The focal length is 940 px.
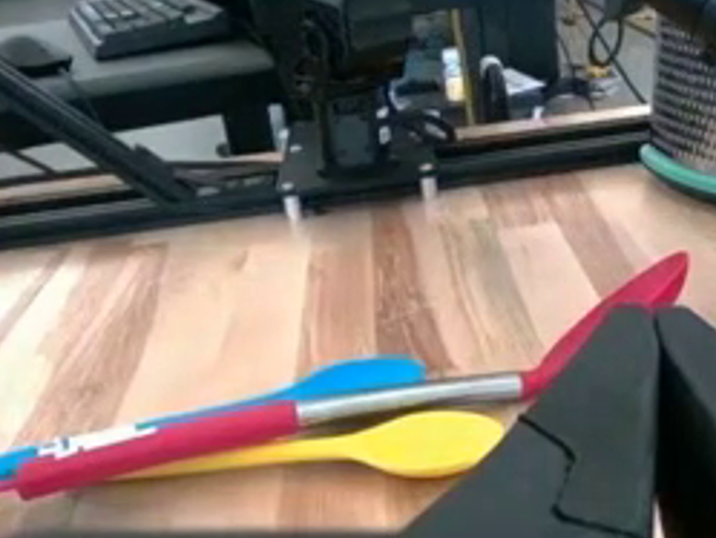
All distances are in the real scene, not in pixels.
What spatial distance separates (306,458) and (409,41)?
402 millimetres

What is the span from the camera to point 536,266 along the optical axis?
23.89 inches

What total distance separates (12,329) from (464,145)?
37.6 centimetres

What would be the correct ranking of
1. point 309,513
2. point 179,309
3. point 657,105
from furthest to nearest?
point 657,105, point 179,309, point 309,513

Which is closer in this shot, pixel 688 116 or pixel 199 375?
pixel 199 375

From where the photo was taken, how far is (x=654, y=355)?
8.5cm

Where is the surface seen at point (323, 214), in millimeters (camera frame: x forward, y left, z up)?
(761, 24, 44)

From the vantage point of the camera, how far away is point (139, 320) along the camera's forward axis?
629 mm

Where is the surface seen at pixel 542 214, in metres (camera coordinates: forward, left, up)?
(0.688, -0.137, 0.040)

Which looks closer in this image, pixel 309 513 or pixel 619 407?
pixel 619 407

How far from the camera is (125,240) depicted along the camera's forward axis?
780 mm

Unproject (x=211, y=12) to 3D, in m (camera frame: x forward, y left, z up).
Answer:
(1.221, 0.179, 0.324)

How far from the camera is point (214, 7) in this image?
125.0cm

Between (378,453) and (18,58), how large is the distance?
828 mm

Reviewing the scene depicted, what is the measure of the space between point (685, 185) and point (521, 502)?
655 mm

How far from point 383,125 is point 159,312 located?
241mm

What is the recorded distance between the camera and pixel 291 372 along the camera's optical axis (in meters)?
0.53

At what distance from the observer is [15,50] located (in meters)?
1.12

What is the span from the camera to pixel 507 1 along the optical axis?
118.6cm

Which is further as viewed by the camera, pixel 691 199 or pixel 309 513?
pixel 691 199

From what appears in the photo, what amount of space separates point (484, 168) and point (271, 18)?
1.389 ft

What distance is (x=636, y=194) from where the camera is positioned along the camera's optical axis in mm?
695

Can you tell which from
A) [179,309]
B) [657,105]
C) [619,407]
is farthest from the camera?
[657,105]
